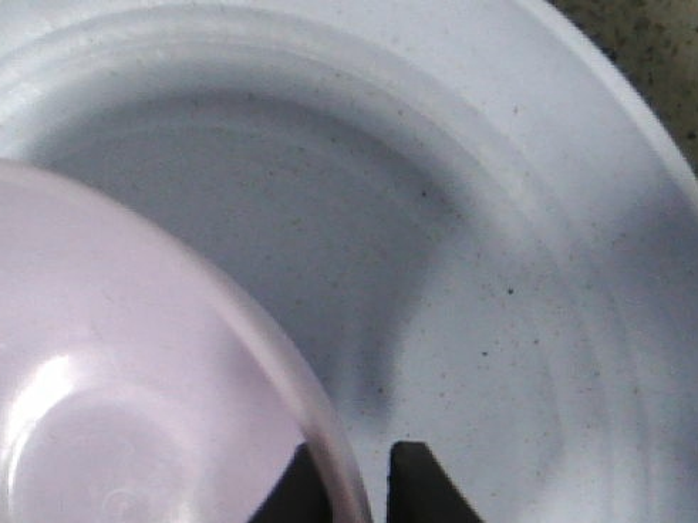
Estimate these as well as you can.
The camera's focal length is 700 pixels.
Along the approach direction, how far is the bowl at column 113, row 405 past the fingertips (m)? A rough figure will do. 0.03
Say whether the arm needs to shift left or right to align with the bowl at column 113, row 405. left
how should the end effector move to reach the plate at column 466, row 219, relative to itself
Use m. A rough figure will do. right by 0.02; up by 0.04; forward by 0.03
